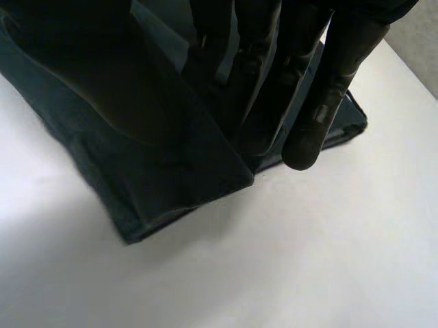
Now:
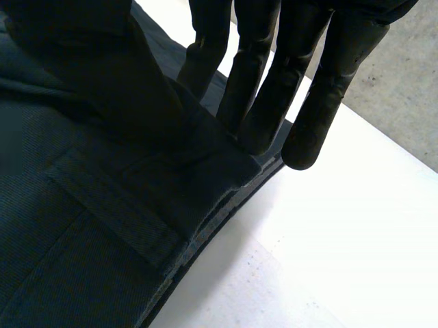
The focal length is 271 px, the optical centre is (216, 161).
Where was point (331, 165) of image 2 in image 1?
[375, 134]
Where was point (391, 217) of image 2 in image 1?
[417, 194]
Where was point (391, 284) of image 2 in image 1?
[389, 240]
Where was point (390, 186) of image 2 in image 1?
[431, 169]
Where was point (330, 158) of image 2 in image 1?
[377, 129]
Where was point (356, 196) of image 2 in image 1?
[389, 167]
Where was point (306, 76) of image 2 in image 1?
[385, 42]
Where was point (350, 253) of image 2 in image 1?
[362, 207]
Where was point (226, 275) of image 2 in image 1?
[255, 190]
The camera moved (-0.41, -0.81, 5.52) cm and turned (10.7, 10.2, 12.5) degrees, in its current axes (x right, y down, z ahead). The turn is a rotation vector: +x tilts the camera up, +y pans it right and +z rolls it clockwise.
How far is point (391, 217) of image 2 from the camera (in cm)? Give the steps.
In image 1: (417, 194)
Lens distortion: small
Corrected for the turn = (417, 194) rotated by (-10.7, -10.2, -12.5) degrees = (362, 204)
Shift in x = 362 - 391 = -29 px
Pixels from centre = 362 - 216 = 146 px
Depth = (focal length * move right - pixels from centre * move ahead) / shift = (271 * (-0.41) - 146 * 5.52) / (-29) = (-111.11 - 805.92) / (-29) = -917.03 / (-29) = 31.6 cm
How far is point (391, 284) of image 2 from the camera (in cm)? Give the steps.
In image 1: (389, 240)
Lens distortion: small
Corrected for the turn = (389, 240) rotated by (-10.7, -10.2, -12.5) degrees = (353, 253)
Shift in x = 353 - 391 = -38 px
Pixels from centre = 353 - 216 = 137 px
Depth = (focal length * move right - pixels from centre * move ahead) / shift = (271 * (-0.41) - 137 * 5.52) / (-38) = (-111.11 - 756.24) / (-38) = -867.35 / (-38) = 22.8 cm
